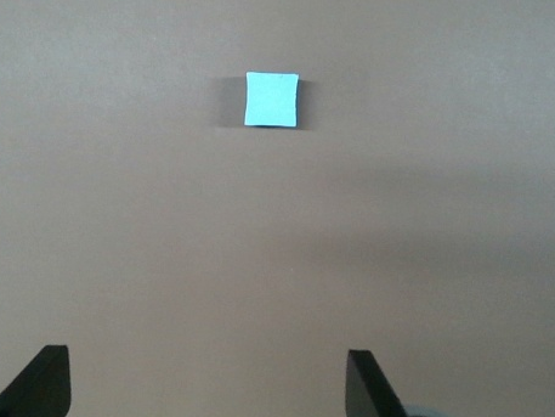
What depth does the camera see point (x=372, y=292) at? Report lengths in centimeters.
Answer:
65.1 cm
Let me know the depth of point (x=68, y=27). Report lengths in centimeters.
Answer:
56.9 cm
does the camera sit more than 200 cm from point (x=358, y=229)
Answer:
no
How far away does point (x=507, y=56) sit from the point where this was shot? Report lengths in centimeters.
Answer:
59.9 cm
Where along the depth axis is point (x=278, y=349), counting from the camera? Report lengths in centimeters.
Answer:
66.2 cm
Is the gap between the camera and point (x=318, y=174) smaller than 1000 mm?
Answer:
yes
